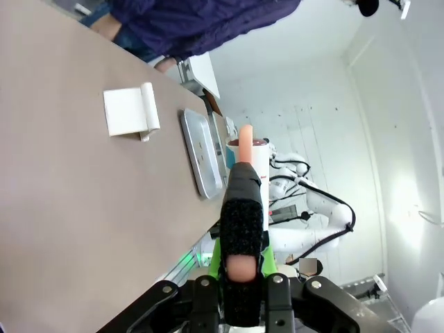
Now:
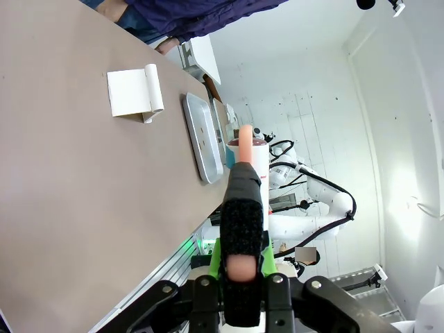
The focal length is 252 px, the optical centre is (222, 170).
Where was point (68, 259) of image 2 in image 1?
[67, 276]
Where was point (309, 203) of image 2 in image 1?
[309, 214]
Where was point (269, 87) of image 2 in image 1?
[269, 99]
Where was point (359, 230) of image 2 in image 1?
[360, 240]
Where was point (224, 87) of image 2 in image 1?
[224, 100]
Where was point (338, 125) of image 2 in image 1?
[338, 135]
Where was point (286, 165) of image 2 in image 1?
[285, 178]
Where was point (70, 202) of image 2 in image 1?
[68, 221]
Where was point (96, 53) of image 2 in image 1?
[92, 72]
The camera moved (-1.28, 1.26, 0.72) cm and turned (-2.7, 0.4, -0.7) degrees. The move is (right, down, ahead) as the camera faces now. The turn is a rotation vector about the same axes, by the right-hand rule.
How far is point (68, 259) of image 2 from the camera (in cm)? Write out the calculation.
In image 1: (67, 276)
Lens distortion: too large to triangulate
Depth by eye ≈ 29.7 cm
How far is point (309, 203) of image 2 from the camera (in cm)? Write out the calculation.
In image 1: (309, 214)
Lens distortion: too large to triangulate
Depth by eye ≈ 254.0 cm
